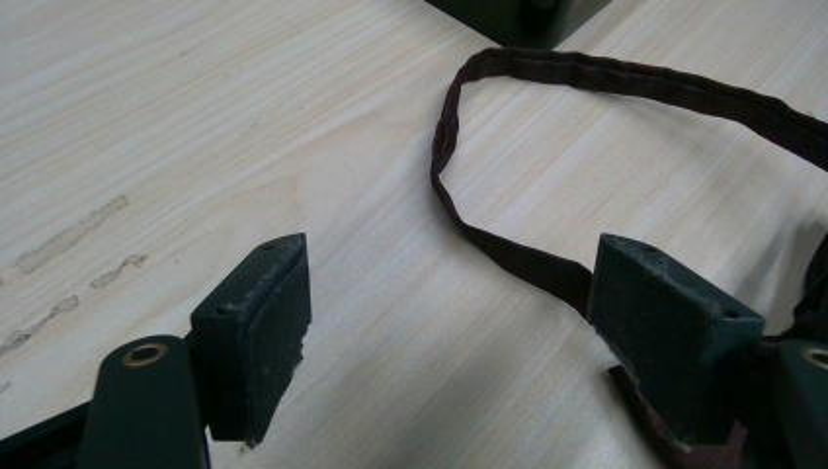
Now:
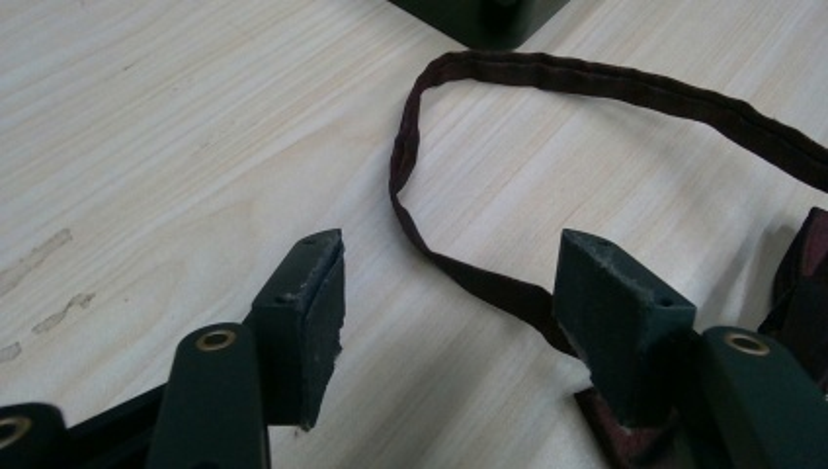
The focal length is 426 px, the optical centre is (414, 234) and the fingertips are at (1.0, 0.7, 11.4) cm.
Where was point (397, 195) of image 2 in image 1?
[438, 177]
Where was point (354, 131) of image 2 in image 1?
[396, 118]
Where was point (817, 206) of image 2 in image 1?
out of view
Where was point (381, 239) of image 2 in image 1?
[421, 217]
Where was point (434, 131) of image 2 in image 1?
[472, 122]
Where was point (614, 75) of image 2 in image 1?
[648, 74]
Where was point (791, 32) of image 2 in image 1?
[821, 42]
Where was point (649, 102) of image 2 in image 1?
[681, 100]
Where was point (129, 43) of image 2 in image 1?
[186, 33]
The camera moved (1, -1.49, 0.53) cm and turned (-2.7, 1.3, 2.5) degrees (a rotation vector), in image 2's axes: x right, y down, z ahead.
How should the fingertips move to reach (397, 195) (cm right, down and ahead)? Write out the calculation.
In image 1: (438, 177)
Lens distortion: small
Without the rotation = (438, 177) rotated by (2.7, -1.3, -2.5) degrees = (425, 156)
Shift in y = 156 - 195 = -39 px
Pixels from centre = 156 - 234 = -78 px
Depth = (focal length · move down - pixels from centre · move ahead) / shift = (426 · (-1.49) - (-78) · 0.53) / (-39) = (-634.74 - (-41.34)) / (-39) = -593.4 / (-39) = 15.2 cm
Right of the camera = (x - centre x) · depth / focal length = (397 - 414) · 15.2 / 426 = -0.6 cm
Down from the camera = (y - centre y) · depth / focal length = (195 - 234) · 15.2 / 426 = -1.4 cm
Offset = (right, down, depth) - fingertips = (-0.6, -1.4, 15.2) - (1.0, 0.7, 11.4) = (-1.6, -2.1, 3.8) cm
If I closed now, would that point be between the fingertips? no
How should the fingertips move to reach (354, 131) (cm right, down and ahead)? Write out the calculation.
In image 1: (396, 118)
Lens distortion: small
Without the rotation = (396, 118) rotated by (2.7, -1.3, -2.5) degrees = (380, 97)
Shift in y = 97 - 131 = -34 px
Pixels from centre = 97 - 234 = -137 px
Depth = (focal length · move down - pixels from centre · move ahead) / shift = (426 · (-1.49) - (-137) · 0.53) / (-34) = (-634.74 - (-72.61)) / (-34) = -562.13 / (-34) = 16.5 cm
Right of the camera = (x - centre x) · depth / focal length = (354 - 414) · 16.5 / 426 = -2.3 cm
Down from the camera = (y - centre y) · depth / focal length = (131 - 234) · 16.5 / 426 = -4.0 cm
Offset = (right, down, depth) - fingertips = (-2.3, -4.0, 16.5) - (1.0, 0.7, 11.4) = (-3.3, -4.7, 5.1) cm
If I closed now, would that point be between the fingertips? no
